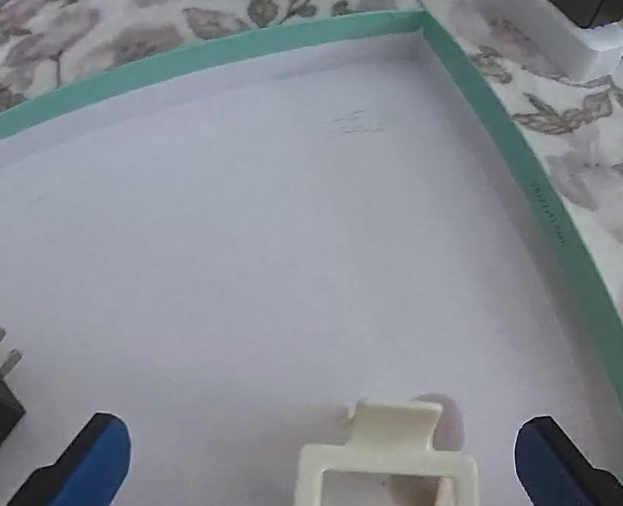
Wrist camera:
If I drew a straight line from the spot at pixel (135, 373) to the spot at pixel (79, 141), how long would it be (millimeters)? approx 117 mm
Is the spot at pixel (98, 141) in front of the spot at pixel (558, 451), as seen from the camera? no
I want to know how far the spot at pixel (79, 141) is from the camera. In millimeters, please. Close to 199 mm.
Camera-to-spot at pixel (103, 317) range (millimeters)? That's 162 mm.
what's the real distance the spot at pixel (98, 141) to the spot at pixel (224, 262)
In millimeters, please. It comes to 92 mm.
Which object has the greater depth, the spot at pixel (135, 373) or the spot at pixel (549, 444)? The spot at pixel (135, 373), by depth.
